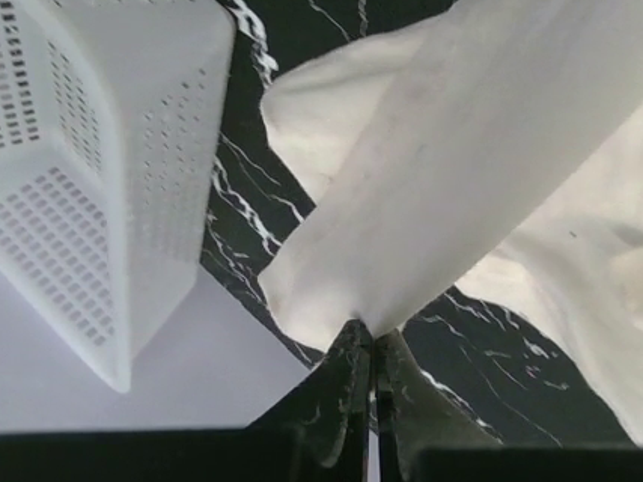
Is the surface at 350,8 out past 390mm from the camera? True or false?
false

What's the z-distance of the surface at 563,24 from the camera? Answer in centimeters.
about 16.4cm

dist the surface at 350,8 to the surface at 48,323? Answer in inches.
about 15.3in

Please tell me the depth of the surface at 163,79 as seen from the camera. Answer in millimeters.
about 276mm

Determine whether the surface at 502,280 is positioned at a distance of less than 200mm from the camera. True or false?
false

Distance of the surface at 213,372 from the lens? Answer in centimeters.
about 52.7cm

